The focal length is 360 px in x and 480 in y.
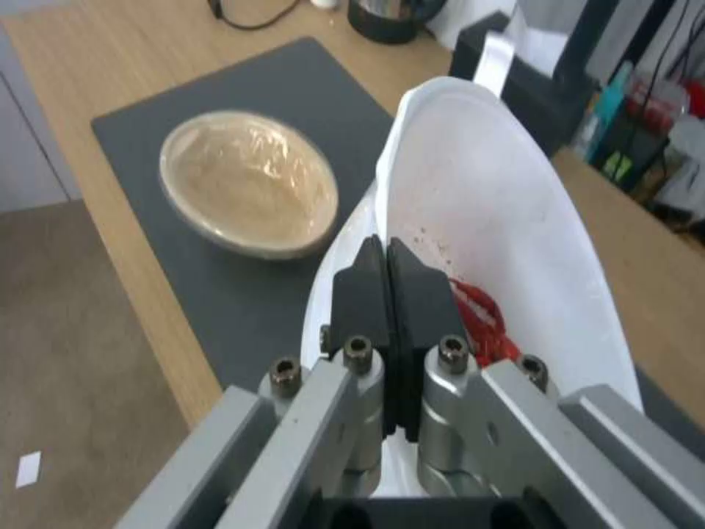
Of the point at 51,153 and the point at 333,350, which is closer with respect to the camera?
the point at 333,350

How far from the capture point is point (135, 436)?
107.1 centimetres

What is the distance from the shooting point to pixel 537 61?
561 mm

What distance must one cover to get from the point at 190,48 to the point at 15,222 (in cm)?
123.0

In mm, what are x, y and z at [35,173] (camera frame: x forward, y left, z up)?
(1273, 1148, 243)

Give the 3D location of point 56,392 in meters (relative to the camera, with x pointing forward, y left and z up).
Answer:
(1.095, 0.923, -0.302)

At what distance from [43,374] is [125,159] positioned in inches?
38.98

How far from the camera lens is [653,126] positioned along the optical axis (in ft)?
3.077

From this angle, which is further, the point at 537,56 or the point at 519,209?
the point at 537,56

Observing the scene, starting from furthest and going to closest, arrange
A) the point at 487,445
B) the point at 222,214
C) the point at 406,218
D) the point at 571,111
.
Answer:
1. the point at 571,111
2. the point at 222,214
3. the point at 406,218
4. the point at 487,445

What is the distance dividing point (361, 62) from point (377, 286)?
636 millimetres

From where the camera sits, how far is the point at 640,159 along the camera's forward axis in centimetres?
94.0

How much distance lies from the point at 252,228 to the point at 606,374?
0.351 m

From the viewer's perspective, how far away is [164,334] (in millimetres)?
376

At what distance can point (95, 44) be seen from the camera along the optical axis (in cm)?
59.5

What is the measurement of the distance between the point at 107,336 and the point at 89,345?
0.054m

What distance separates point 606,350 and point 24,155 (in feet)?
5.471

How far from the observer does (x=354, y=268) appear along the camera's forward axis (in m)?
0.116

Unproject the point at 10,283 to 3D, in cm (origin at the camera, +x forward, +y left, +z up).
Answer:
(122.9, 119.5, -5.5)

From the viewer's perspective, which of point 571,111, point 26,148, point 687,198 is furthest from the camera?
point 687,198

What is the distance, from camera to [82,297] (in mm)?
1244

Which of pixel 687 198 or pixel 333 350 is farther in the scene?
pixel 687 198

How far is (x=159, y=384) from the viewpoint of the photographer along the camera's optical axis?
114.4 cm
